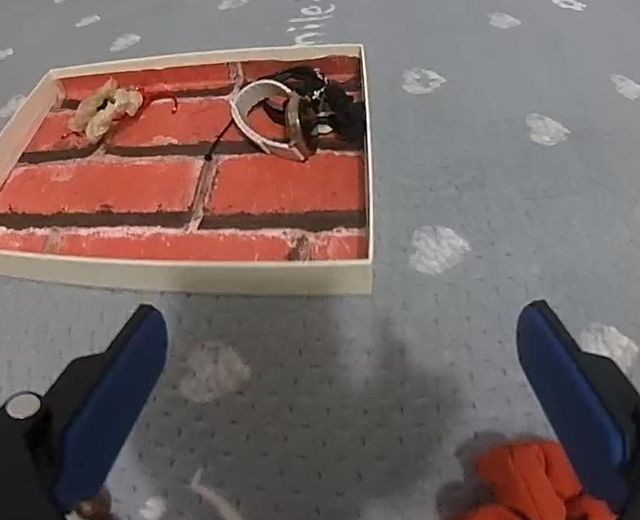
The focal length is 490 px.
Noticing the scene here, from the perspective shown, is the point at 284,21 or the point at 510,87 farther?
the point at 284,21

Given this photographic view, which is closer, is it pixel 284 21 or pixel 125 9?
pixel 284 21

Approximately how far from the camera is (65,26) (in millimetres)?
564

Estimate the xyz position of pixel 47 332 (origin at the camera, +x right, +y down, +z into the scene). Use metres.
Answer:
(-0.176, 0.054, 0.281)

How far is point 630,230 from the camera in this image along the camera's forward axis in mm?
291

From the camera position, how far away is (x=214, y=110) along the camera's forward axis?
1.333 feet

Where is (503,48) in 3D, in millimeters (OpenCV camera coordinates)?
(189, -211, 438)

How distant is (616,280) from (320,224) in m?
0.199

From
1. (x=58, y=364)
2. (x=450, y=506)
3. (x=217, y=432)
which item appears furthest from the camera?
(x=58, y=364)

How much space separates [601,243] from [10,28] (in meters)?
0.820

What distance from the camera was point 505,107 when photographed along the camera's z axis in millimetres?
379

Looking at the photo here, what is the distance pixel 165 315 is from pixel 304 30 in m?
0.352

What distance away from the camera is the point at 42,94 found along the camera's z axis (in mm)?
417

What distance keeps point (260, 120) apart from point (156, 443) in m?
0.269

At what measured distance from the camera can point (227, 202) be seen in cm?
34.0

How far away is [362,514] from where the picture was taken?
0.683 ft

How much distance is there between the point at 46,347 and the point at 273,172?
205 millimetres

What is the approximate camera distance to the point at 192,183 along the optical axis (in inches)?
13.93

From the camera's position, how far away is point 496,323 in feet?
0.868

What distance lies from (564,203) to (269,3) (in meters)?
0.430

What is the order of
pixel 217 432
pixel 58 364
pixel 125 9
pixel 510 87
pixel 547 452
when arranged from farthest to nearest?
pixel 125 9 → pixel 510 87 → pixel 58 364 → pixel 217 432 → pixel 547 452

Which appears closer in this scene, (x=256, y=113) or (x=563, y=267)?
(x=563, y=267)

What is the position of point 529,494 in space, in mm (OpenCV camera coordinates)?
(79, 96, 164)
